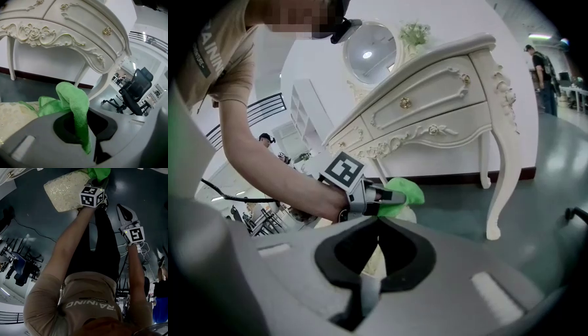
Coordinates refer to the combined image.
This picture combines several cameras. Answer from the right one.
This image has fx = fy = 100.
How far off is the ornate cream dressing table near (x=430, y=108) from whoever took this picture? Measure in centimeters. 21.8
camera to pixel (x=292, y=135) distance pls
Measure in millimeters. 3238
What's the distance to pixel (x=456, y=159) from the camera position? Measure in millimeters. 626
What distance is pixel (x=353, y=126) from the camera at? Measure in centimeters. 44.6
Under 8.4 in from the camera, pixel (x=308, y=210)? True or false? true
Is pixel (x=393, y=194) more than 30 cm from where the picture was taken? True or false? false
